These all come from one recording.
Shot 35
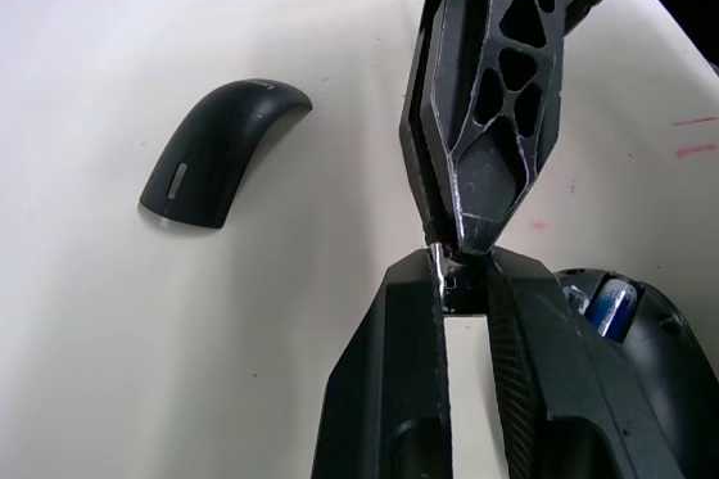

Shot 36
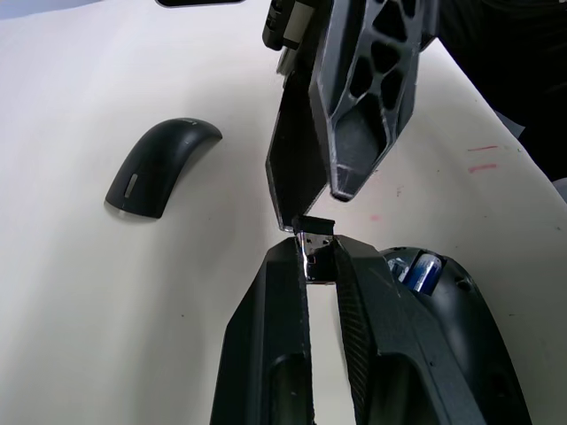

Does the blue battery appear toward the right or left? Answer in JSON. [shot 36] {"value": "right"}
